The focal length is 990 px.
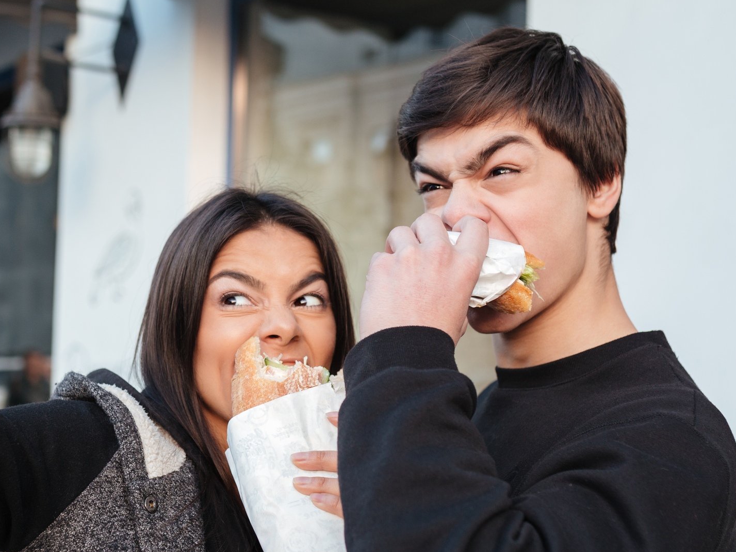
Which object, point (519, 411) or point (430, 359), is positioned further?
point (519, 411)

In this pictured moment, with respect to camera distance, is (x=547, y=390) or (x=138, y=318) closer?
(x=547, y=390)

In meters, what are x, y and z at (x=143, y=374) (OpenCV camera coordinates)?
(-0.41, 0.18, 1.79)

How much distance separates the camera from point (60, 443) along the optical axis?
1.42m

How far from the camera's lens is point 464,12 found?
362cm

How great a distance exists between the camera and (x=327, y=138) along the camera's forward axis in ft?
13.6

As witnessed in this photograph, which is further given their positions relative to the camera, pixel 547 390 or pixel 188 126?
pixel 188 126

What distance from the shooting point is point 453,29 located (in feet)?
12.0

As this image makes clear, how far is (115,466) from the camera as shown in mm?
1492

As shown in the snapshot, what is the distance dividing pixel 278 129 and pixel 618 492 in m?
3.37

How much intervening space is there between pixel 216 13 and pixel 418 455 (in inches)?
140

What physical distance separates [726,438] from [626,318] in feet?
0.99

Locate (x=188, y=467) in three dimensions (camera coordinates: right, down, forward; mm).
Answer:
(-289, 309, 1574)

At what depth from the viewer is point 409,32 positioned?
3.81 metres

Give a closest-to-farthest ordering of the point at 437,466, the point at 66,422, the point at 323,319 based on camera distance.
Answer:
the point at 437,466 → the point at 66,422 → the point at 323,319

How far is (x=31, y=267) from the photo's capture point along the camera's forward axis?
5.84 m

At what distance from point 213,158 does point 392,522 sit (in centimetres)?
335

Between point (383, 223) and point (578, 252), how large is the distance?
2373mm

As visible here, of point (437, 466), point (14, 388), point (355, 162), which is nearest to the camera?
point (437, 466)

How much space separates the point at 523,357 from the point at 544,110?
1.27 feet

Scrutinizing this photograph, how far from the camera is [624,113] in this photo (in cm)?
161

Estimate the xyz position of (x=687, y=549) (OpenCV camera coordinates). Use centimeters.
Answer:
(35, 30, 113)

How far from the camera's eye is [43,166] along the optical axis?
4666mm
